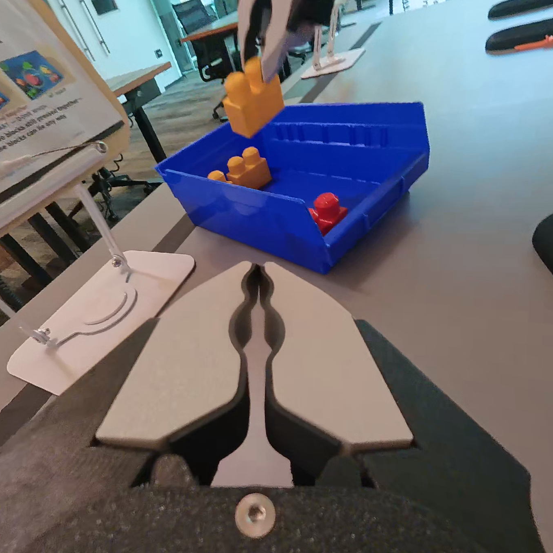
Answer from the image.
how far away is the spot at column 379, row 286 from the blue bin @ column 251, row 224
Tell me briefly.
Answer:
It comes to 6.4in.
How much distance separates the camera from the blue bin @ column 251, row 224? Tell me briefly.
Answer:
The depth is 15.4in.
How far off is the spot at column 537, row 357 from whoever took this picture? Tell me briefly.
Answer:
9.7in, roughly.
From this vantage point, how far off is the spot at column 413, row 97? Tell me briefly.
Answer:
Maybe 27.2in.
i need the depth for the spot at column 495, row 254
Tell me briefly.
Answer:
Maybe 12.9in.
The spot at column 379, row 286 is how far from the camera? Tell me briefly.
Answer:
I'd say 13.2in.
